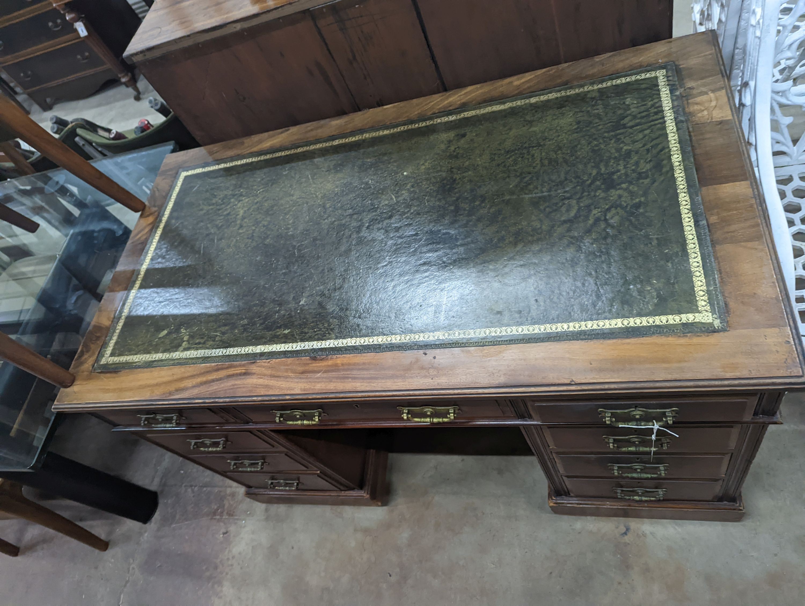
Q: What is the length of the brass drawer handle seen at x=639, y=415 at its widest or tallest, whichever is longer? Tell me briefly.
A: 0.130 m, roughly.
Q: How far off is the brass drawer handle seen at x=639, y=415 from whoever took this picture? Tell me briefly.
A: Approximately 1.064 m.
